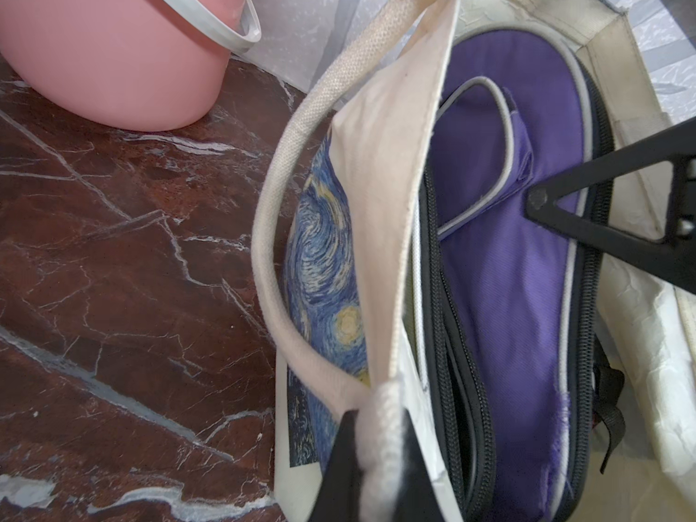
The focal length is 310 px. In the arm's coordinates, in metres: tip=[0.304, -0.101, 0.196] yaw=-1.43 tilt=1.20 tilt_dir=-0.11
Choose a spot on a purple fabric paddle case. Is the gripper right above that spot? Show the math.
Purple fabric paddle case: pixel (501, 287)
Where the gripper would land: (235, 472)
Error right in the image ≈ 0.082 m
Error up in the image ≈ 0.070 m
Image right, in the arm's axes = (cos(yaw), sin(yaw)) = (cos(-1.43), sin(-1.43)) = (0.140, -0.990)
Image up, in the arm's axes = (-sin(yaw), cos(yaw)) = (0.990, 0.140)
Move = error right * image right + error up * image up = 0.082 * (0.140, -0.990) + 0.070 * (0.990, 0.140) = (0.081, -0.071) m
Goal = tip + move = (0.304, -0.101) + (0.081, -0.071) = (0.385, -0.172) m
Distance to move = sqrt(0.081^2 + (-0.071)^2) = 0.108 m
Lined up (within 0.02 m)? 0.108 >= 0.02, so no
